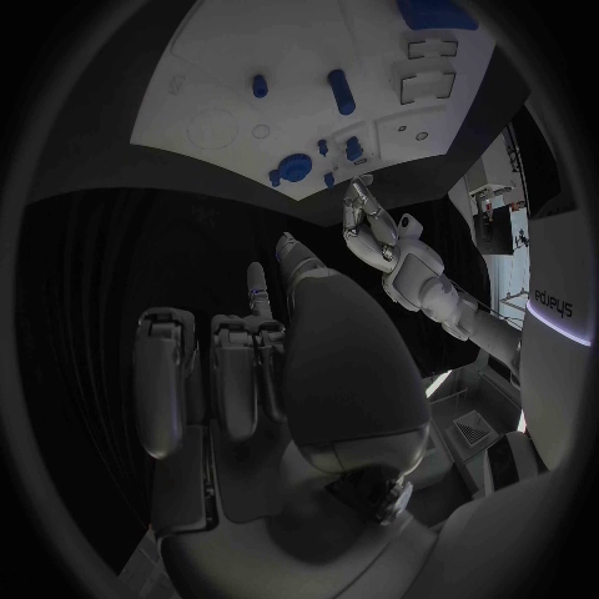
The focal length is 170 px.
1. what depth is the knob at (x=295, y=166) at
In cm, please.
25 cm.
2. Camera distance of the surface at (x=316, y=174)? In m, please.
0.32 m.
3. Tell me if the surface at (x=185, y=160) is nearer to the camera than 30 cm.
Yes.
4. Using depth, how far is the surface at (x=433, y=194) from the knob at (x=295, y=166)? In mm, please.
596 mm.
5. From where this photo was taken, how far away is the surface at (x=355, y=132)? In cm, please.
19 cm.
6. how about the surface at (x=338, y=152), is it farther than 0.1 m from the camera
Yes.
